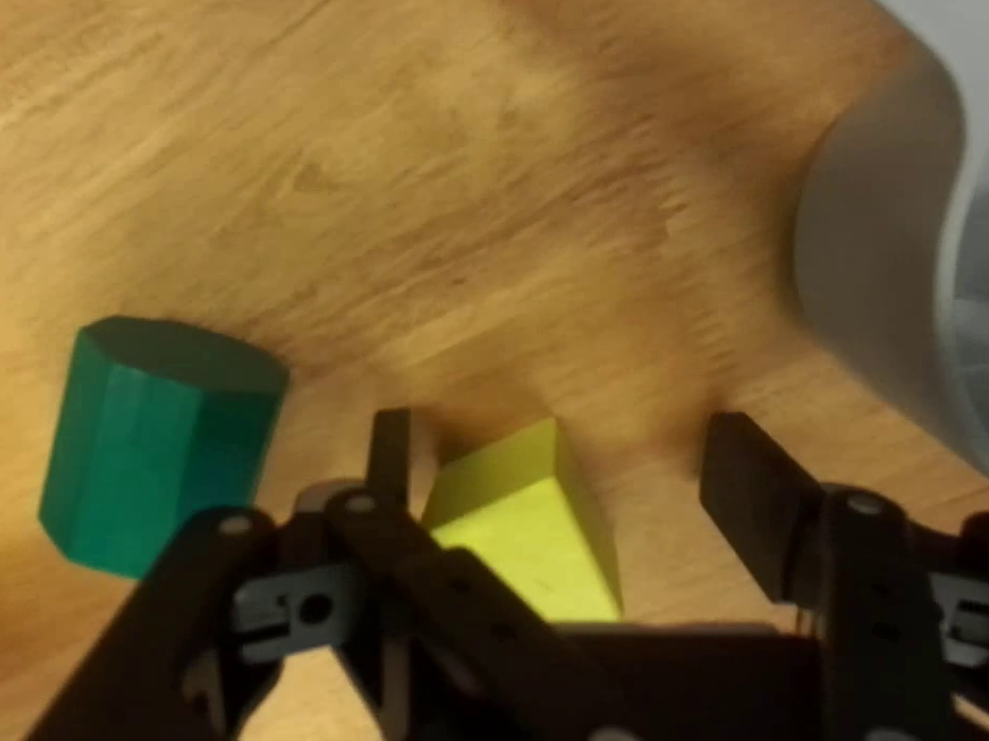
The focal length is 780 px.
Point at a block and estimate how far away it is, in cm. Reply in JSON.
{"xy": [174, 389], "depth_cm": 12.8}
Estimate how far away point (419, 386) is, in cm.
16.6
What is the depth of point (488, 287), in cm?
16.1
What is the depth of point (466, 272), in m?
0.160
